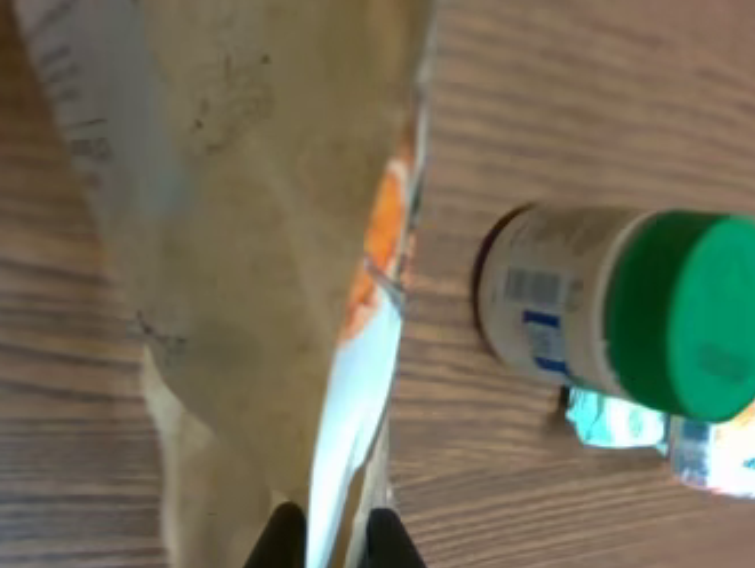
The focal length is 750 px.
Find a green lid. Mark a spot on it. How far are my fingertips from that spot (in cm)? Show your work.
Where the fingertips would meet: pixel (355, 545), depth ≈ 9.5 cm
Green lid: pixel (696, 287), depth ≈ 21.8 cm
Forward = object depth - fingertip depth = 21.8 - 9.5 = 12.3 cm
Right of the fingertips ≈ 10.0 cm
Down from the fingertips ≈ -3.0 cm
Total distance = √(forward² + right² + down²) = √(12.3² + 10.0² + (-3.0)²) = 16.1 cm
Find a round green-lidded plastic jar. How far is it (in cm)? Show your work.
Pixel: (630, 296)
Edges: (614, 392), (644, 211)
Apparent size = √((644 - 614)² + (392 - 211)²) = 183 px
Physical size ≈ 5.8 cm
Depth = focal length × physical size / apparent size = 750 × 5.8 / 183 = 23.8 cm
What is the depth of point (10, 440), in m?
0.193
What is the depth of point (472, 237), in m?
0.277
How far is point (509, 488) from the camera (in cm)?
30.1
